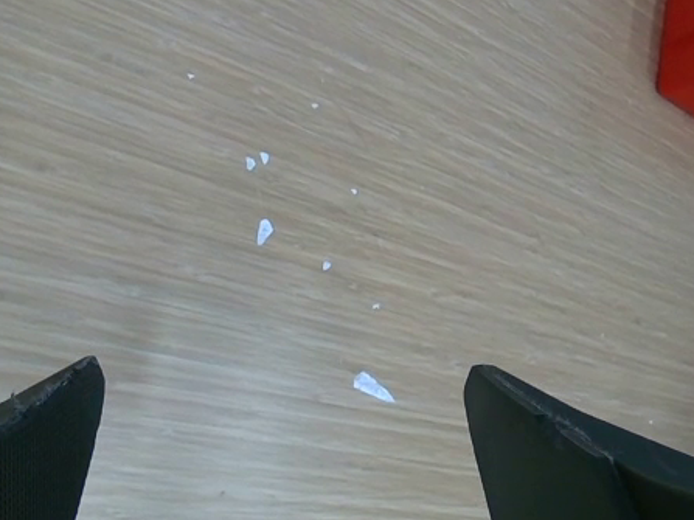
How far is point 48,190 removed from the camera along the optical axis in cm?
30.4

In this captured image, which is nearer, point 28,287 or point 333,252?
point 28,287

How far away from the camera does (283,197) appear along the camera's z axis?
1.235ft

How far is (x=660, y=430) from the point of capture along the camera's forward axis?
561mm

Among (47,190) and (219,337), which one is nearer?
(47,190)

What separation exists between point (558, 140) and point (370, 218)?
0.20 metres

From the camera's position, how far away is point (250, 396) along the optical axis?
0.35m

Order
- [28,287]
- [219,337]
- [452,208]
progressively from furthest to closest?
1. [452,208]
2. [219,337]
3. [28,287]

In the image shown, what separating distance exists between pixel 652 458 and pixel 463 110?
40.0 cm

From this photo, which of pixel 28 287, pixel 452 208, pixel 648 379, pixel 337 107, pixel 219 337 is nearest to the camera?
pixel 28 287

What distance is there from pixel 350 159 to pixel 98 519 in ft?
0.86

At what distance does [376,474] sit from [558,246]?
0.787ft

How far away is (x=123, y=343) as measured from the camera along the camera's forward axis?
1.040 ft

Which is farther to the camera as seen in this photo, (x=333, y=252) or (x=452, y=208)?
(x=452, y=208)

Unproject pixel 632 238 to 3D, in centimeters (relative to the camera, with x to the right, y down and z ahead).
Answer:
(25.1, -1.8, 55.8)

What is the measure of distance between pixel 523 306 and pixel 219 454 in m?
0.26

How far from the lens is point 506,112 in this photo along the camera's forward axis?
48.6cm

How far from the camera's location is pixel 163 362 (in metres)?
0.33

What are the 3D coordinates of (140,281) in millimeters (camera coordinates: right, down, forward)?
(-113, 12, 325)

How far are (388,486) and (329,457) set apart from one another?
0.170 ft

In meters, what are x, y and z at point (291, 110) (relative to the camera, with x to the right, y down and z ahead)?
(-0.035, -0.092, 0.384)

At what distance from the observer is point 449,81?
457 mm

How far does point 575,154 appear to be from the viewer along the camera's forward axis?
52.5 centimetres
